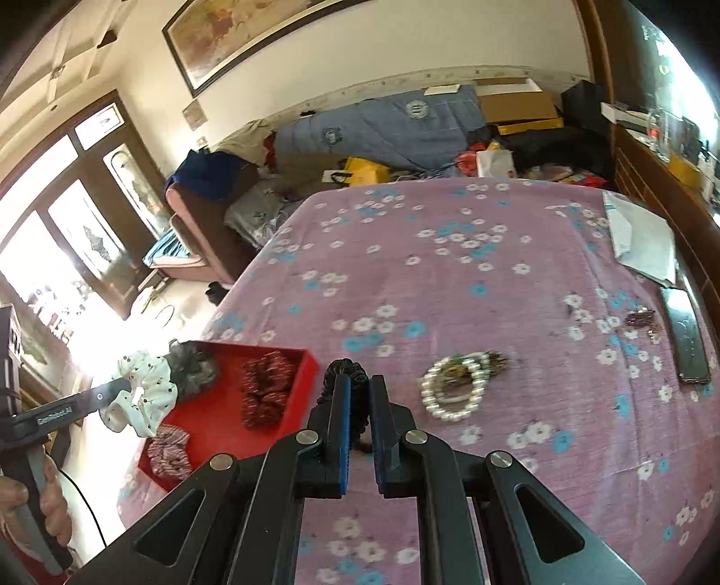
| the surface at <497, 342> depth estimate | 28.4 cm. |
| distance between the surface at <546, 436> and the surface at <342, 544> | 22.0 cm. |
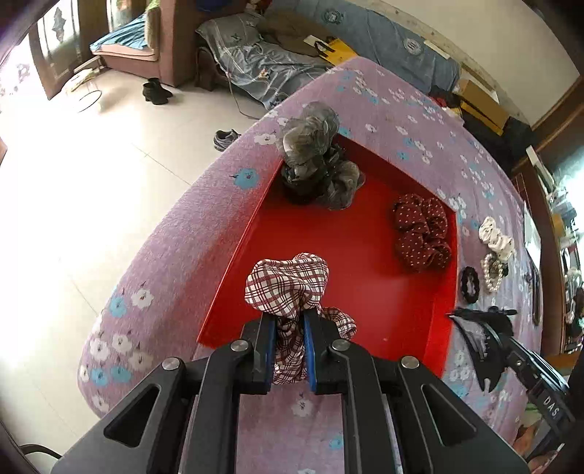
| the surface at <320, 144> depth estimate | 17.8 cm. |
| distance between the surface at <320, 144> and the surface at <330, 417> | 24.6 cm. |
